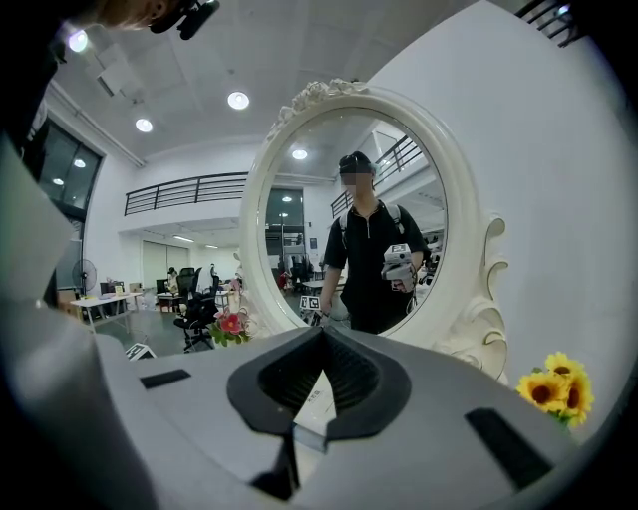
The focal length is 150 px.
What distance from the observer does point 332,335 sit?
9.3cm

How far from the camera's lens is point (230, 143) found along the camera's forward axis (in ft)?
12.19

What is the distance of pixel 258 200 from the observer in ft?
1.40

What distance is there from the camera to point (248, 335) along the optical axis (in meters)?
0.38

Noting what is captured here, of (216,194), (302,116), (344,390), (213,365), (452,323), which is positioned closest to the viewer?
(213,365)

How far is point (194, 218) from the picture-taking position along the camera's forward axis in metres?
3.50

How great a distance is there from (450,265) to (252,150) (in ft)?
17.59

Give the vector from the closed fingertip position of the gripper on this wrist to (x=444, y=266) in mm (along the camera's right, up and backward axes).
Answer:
(201, 33, -92)

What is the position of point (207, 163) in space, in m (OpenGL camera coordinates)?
(-3.471, 2.773, -3.588)

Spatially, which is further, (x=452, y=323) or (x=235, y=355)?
(x=452, y=323)

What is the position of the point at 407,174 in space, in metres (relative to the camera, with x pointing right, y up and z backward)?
(1.953, 1.788, -2.906)

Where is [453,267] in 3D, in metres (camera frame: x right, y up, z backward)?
(0.199, -0.021, -0.184)

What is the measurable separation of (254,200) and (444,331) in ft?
1.76

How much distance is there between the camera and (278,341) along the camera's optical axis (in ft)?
0.27

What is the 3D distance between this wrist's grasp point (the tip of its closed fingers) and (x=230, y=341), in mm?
383

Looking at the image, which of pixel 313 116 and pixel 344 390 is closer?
pixel 344 390

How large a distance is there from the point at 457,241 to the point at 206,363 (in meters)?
0.30

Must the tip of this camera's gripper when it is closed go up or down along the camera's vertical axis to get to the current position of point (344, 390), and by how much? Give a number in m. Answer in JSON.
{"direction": "down", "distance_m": 0.034}

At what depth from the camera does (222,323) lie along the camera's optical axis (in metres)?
0.35

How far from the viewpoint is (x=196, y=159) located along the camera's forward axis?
349.6 cm

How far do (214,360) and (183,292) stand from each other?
12.438ft

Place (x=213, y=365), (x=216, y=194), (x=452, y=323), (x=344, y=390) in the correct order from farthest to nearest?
(x=216, y=194)
(x=452, y=323)
(x=344, y=390)
(x=213, y=365)

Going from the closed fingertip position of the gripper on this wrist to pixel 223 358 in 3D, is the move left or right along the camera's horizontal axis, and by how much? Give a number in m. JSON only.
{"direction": "left", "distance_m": 0.040}

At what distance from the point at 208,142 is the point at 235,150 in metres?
0.98

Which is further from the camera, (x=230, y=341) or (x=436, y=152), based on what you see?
(x=230, y=341)

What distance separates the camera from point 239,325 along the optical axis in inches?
14.80

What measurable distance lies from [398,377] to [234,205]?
4549mm
